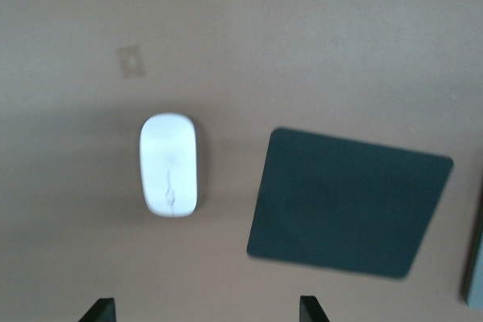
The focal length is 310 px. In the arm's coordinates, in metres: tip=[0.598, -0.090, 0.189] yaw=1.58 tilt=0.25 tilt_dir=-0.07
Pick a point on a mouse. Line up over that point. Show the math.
Mouse: at (168, 152)
Where the gripper would land: (222, 180)
Error right in the image ≈ -0.056 m
Error up in the image ≈ 0.037 m
Image right, in the arm's axes = (cos(yaw), sin(yaw)) = (cos(1.58), sin(1.58)) = (-0.009, 1.000)
Image up, in the arm's axes = (-sin(yaw), cos(yaw)) = (-1.000, -0.009)
Move = error right × image right + error up × image up = -0.056 × (-0.009, 1.000) + 0.037 × (-1.000, -0.009) = (-0.036, -0.056) m
Goal = tip + move = (0.598, -0.090) + (-0.036, -0.056) = (0.562, -0.146) m
Distance to move = √((-0.036)² + (-0.056)²) = 0.067 m
Lined up before moving (within 0.02 m)? 0.067 ≥ 0.02, so no
